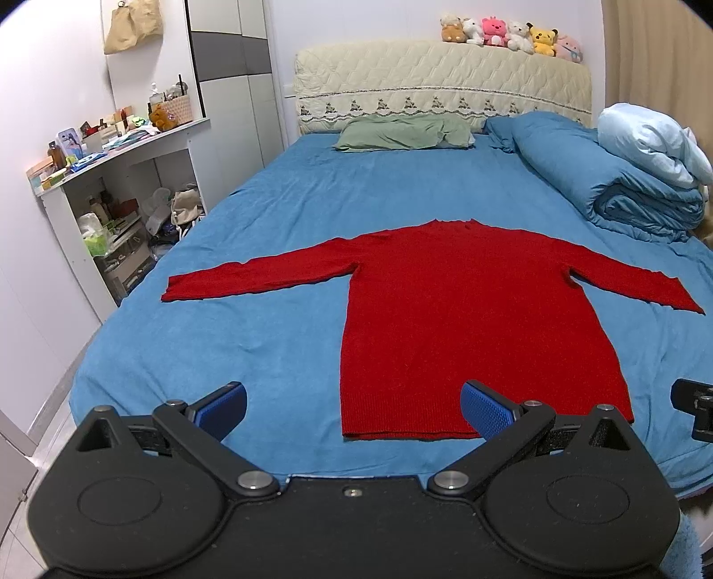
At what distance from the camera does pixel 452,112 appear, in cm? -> 165 centimetres
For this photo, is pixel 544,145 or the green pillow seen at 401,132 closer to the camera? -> pixel 544,145
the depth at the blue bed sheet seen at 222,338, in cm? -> 54 centimetres
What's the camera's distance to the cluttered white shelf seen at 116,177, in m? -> 1.16 metres
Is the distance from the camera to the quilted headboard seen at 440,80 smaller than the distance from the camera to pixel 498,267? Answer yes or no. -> no
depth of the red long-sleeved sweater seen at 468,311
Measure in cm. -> 54 centimetres
